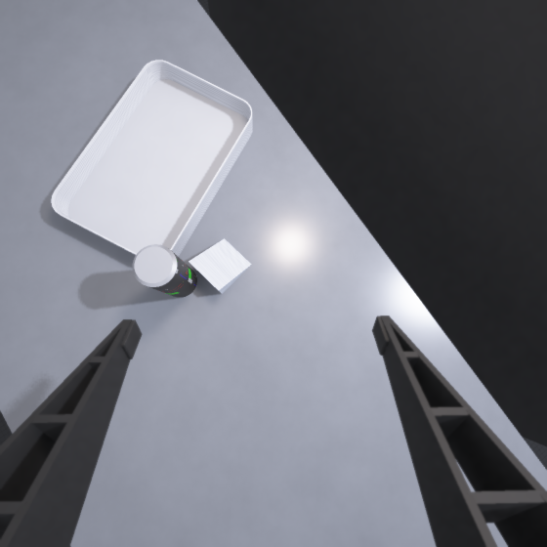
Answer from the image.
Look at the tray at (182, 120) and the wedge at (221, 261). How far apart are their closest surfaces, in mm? 32
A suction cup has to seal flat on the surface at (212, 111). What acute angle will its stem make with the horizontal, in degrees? 90
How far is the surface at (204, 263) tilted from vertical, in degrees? 57
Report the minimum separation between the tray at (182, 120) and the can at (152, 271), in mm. 8
